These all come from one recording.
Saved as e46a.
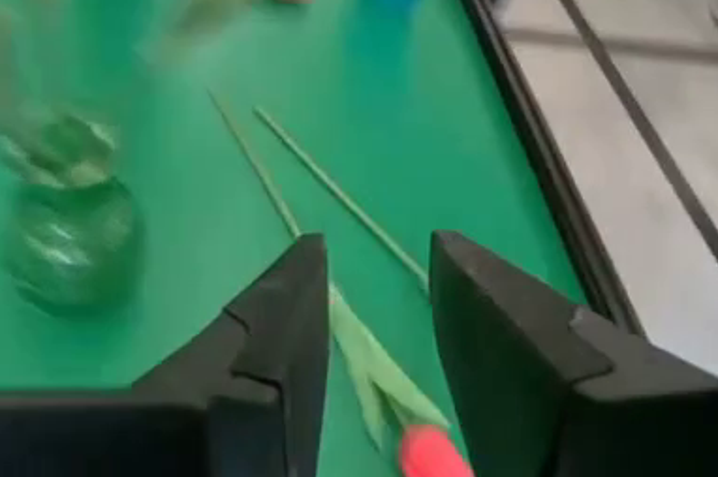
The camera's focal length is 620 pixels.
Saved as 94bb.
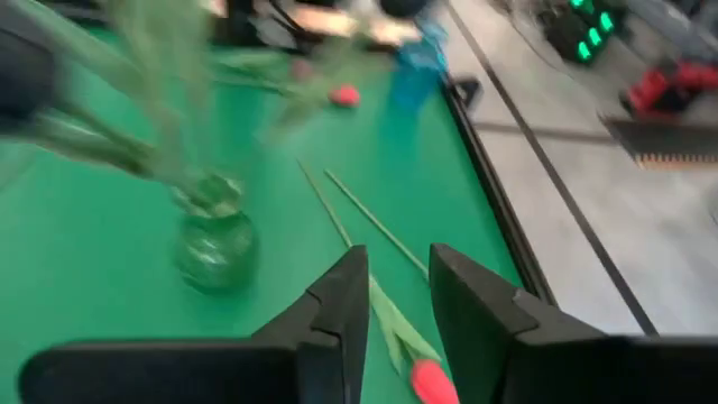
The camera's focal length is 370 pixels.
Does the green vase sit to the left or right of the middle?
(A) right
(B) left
(B)
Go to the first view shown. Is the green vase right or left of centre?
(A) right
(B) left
(B)
